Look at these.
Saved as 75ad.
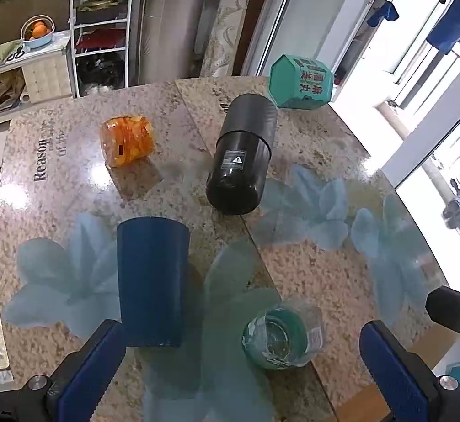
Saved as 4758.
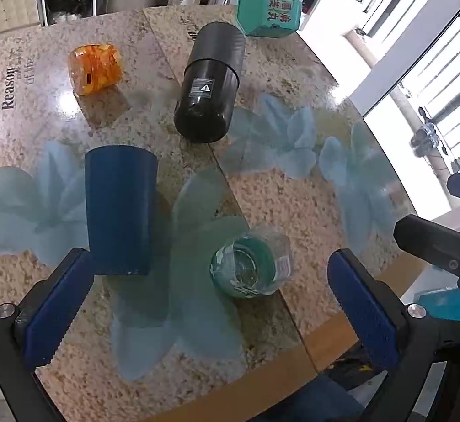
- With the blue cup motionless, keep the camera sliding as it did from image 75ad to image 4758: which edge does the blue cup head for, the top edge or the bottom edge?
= the top edge
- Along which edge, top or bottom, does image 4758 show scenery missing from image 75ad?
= bottom
